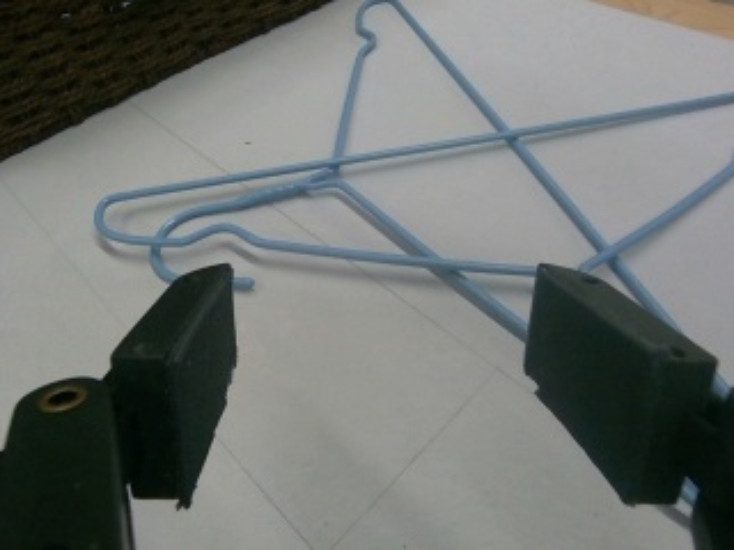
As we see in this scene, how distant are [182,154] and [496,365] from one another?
20.7 centimetres

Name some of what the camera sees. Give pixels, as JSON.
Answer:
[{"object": "crossed hangers", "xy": [448, 147]}]

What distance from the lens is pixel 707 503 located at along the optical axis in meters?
0.068

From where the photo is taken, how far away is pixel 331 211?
250 mm

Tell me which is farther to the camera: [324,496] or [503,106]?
[503,106]

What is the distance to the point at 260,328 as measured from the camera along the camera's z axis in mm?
208

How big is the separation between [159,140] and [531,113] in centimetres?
22.0

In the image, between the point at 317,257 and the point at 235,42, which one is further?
the point at 235,42

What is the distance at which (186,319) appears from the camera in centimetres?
7.5

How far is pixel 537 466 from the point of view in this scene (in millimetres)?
171

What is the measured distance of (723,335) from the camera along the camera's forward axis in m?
0.200

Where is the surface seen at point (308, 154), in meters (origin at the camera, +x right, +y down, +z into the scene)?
(-0.033, -0.068, 0.279)

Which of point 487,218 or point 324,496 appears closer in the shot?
point 324,496

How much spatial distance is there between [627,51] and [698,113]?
0.072m

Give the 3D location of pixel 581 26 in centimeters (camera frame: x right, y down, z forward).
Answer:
(14.9, -17.4, 35.6)

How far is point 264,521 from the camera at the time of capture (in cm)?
16.1

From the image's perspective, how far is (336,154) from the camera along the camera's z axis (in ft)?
0.904

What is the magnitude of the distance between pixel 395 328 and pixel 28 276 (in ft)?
0.579
